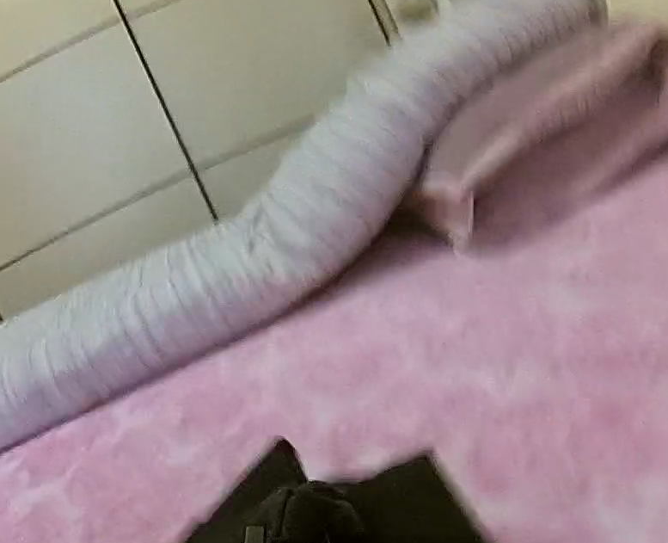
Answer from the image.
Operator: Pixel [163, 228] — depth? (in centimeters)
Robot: 222.3
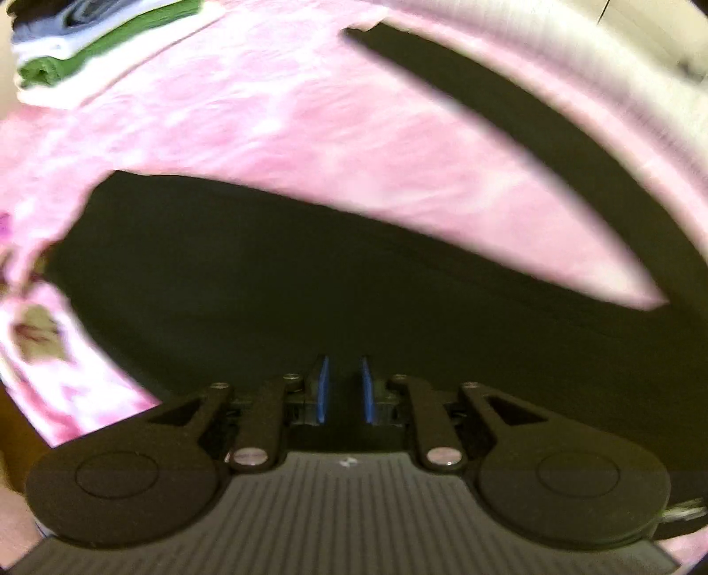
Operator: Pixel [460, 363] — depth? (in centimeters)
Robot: 17.6
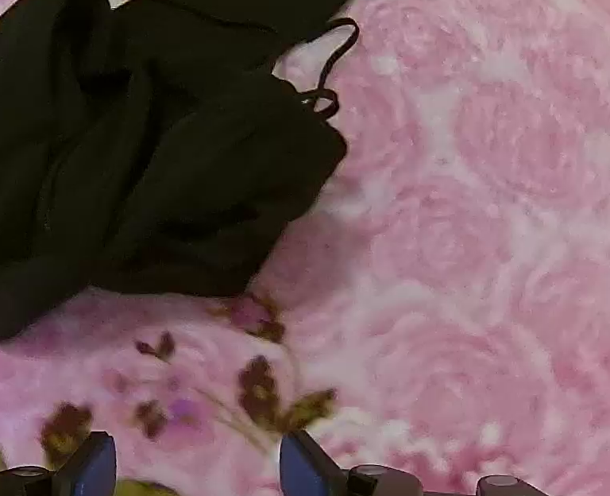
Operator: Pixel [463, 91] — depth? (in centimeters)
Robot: 50.8
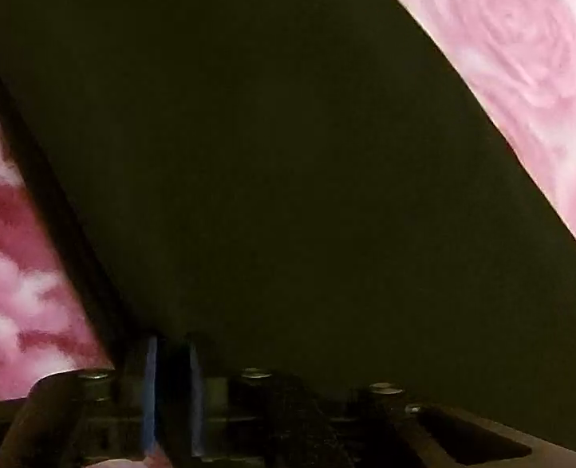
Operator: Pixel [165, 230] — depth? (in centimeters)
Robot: 16.1
